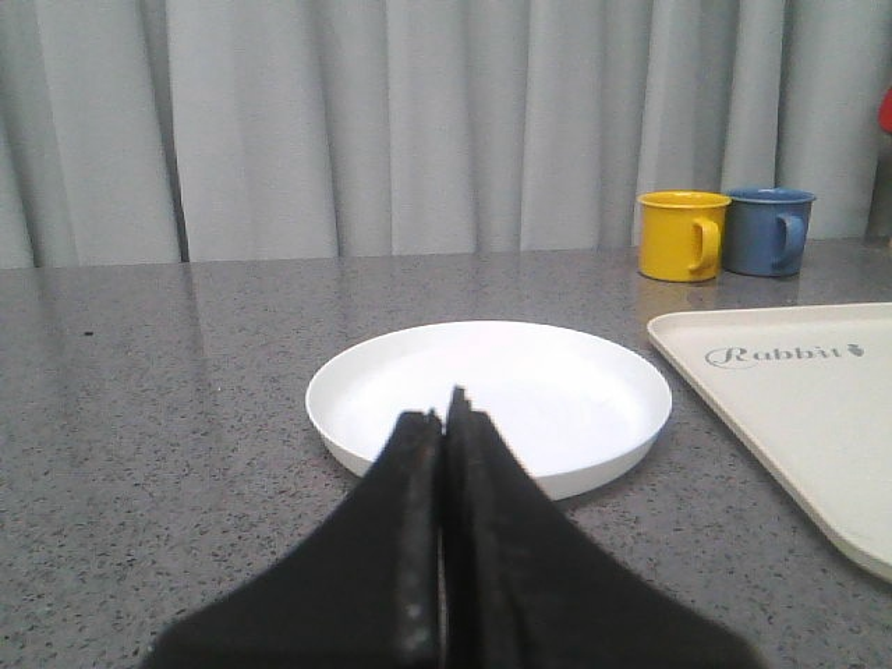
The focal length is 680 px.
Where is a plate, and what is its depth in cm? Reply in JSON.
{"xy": [577, 404], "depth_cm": 37.2}
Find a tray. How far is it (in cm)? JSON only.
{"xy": [797, 377], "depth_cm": 39.2}
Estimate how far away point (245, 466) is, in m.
0.324
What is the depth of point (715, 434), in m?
0.340
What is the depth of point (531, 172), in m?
0.713
